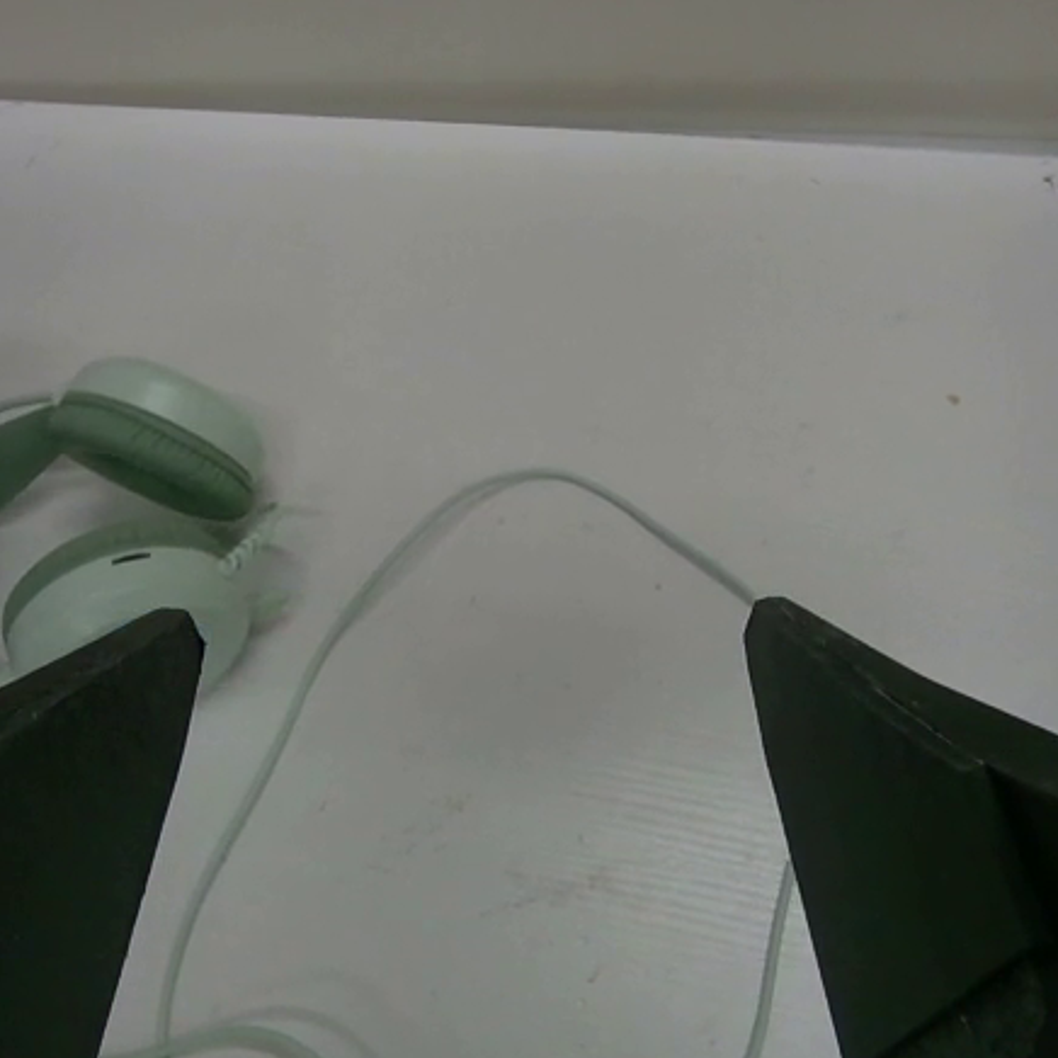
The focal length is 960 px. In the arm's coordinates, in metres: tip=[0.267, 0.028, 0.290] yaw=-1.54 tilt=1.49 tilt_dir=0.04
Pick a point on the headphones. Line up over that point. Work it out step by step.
Headphones: pixel (129, 421)
Spot straight below the gripper: (594, 953)
Offset right in the picture: about -0.186 m
Offset up in the picture: about 0.204 m
Picture right, in the arm's axes = (cos(yaw), sin(yaw)) = (cos(-1.54), sin(-1.54)) = (0.031, -1.000)
Picture up, in the arm's axes = (-sin(yaw), cos(yaw)) = (1.000, 0.031)
Move = offset right * picture right + offset up * picture up = -0.186 * (0.031, -1.000) + 0.204 * (1.000, 0.031) = (0.198, 0.192) m
New position = tip + move = (0.267, 0.028) + (0.198, 0.192) = (0.465, 0.220) m
Distance to move = sqrt(0.198^2 + 0.192^2) = 0.276 m
Lined up before moving (within 0.02 m)? 0.276 >= 0.02, so no
